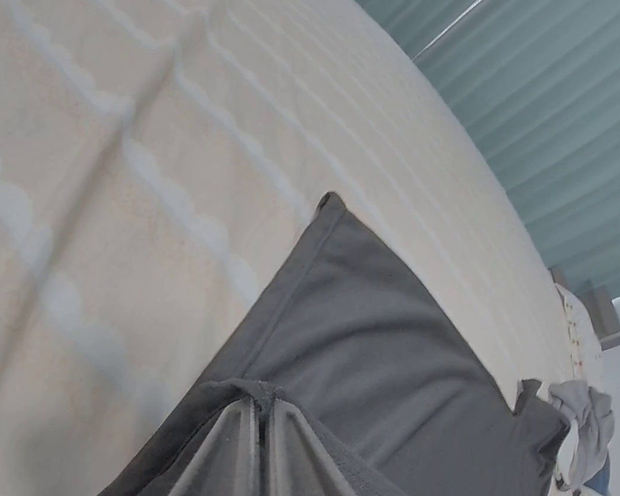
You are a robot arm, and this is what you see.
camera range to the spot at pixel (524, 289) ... 66 cm
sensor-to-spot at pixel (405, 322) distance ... 24 cm
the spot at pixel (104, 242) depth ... 12 cm
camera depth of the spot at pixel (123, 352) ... 11 cm
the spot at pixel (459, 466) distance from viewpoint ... 22 cm
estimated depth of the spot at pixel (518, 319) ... 52 cm
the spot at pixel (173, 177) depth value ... 16 cm
